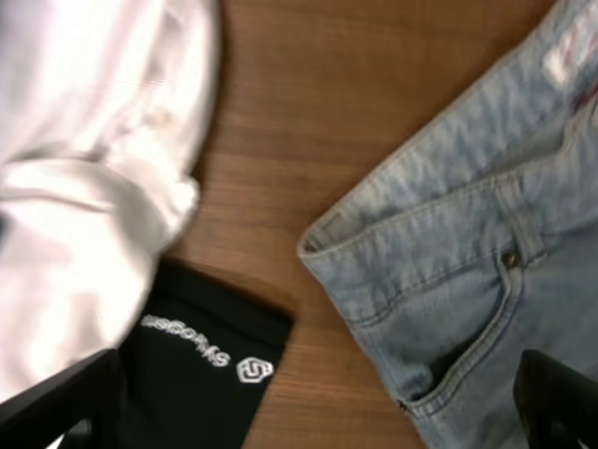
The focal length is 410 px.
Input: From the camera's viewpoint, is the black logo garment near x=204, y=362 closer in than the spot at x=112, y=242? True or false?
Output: false
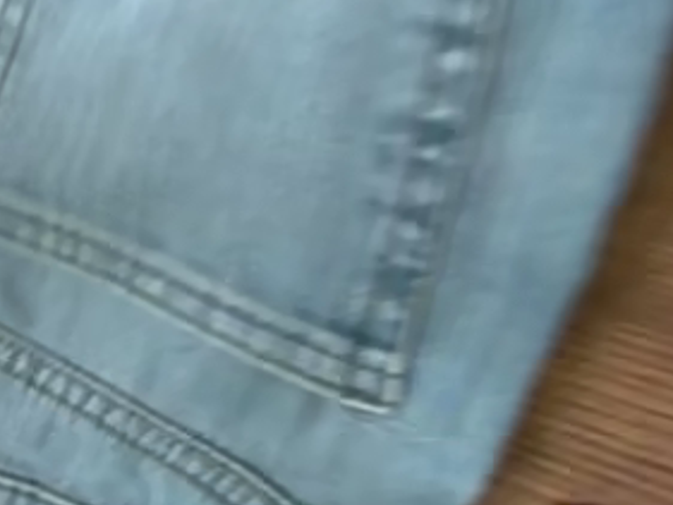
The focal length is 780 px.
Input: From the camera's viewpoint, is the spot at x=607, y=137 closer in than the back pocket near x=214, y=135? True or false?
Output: true
